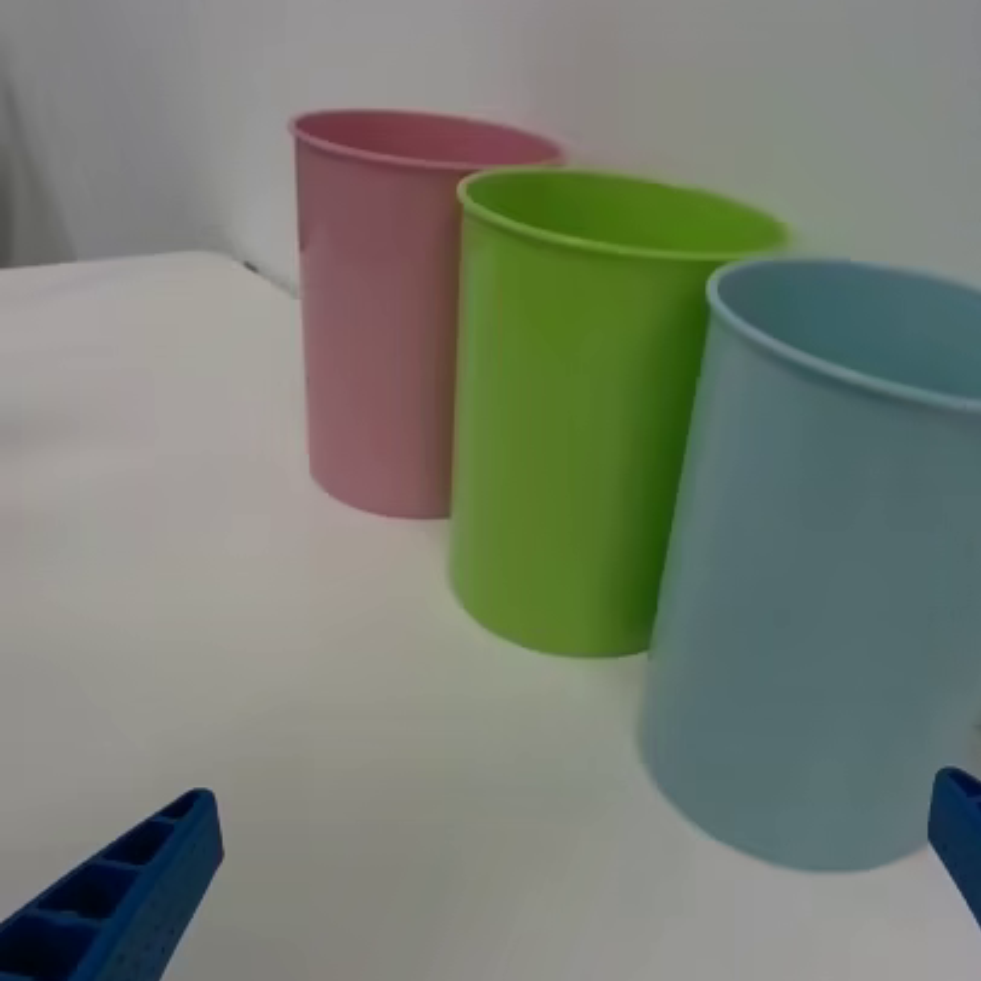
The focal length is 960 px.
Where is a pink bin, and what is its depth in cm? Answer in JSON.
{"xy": [375, 218], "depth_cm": 51.3}
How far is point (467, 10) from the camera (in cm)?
64.7
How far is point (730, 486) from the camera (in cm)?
35.0
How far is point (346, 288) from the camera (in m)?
0.543
